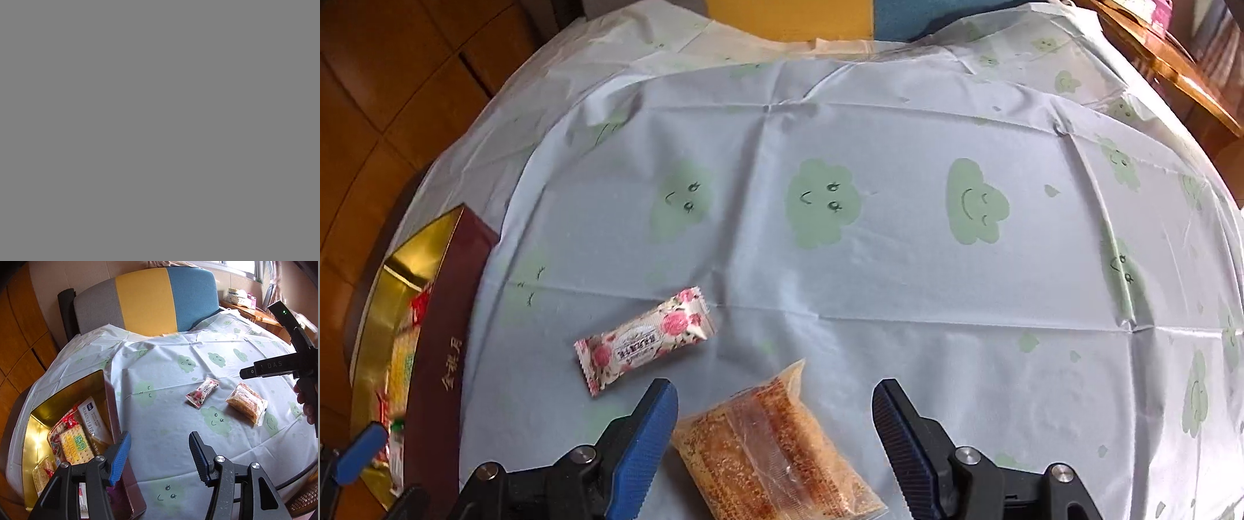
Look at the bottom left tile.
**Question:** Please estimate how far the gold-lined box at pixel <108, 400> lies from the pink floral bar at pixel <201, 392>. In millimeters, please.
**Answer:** 166

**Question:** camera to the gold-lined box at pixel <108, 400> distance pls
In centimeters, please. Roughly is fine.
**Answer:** 19

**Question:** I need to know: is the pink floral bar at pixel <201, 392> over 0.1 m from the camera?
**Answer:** Yes

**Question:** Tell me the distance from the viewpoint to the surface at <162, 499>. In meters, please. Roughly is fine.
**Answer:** 0.12

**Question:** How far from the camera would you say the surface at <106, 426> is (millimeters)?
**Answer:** 192

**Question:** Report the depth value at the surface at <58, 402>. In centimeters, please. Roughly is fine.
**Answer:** 25

